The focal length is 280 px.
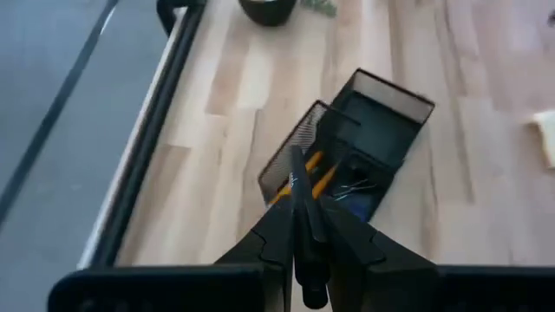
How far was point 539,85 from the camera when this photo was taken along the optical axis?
0.390 metres

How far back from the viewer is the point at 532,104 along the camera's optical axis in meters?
0.378

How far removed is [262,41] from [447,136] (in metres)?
0.317

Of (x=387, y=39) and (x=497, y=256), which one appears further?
(x=387, y=39)

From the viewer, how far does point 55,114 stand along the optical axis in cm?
148.1

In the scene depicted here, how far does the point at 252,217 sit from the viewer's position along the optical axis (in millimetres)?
345

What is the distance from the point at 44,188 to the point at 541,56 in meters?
1.750

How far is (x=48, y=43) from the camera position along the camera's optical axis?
1732 mm

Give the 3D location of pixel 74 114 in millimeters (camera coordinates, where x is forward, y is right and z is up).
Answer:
(1471, -1089, 234)

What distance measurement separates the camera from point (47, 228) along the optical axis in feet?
3.970

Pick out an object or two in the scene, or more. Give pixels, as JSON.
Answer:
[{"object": "thin dark pen", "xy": [300, 195]}]

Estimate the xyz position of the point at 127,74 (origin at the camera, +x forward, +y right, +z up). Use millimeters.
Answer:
(1561, -857, 475)

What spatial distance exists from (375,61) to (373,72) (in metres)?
0.023

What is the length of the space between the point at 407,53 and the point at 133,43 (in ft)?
5.612

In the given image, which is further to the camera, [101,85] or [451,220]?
[101,85]

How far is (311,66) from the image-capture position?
1.426 feet

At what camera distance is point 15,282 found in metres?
1.127

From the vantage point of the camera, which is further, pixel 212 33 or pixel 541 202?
pixel 212 33
